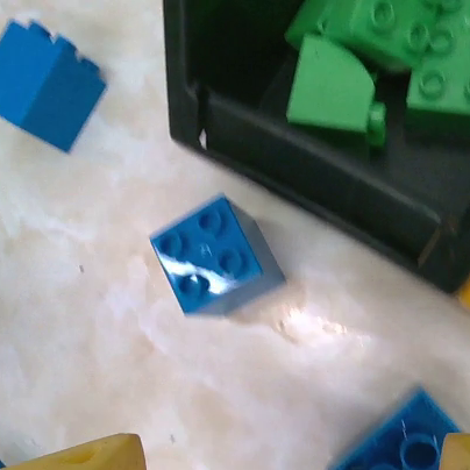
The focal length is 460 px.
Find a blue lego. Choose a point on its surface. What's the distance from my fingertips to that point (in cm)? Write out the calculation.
Where the fingertips would meet: at (292, 457), depth: about 9.3 cm
Blue lego: at (35, 80), depth: about 18.8 cm
Ahead = object depth - fingertip depth = 18.8 - 9.3 = 9.5 cm
Right of the fingertips: about -10.6 cm
Down from the fingertips: about -12.0 cm
Distance = sqrt(ahead^2 + right^2 + down^2) = sqrt(9.5^2 + (-10.6)^2 + (-12.0)^2) = 18.6 cm
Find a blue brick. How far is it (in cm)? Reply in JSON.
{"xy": [218, 262], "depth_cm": 15.5}
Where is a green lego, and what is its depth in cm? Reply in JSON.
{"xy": [454, 98], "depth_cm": 16.2}
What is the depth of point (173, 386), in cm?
19.8
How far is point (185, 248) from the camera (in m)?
0.160
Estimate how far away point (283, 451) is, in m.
0.186
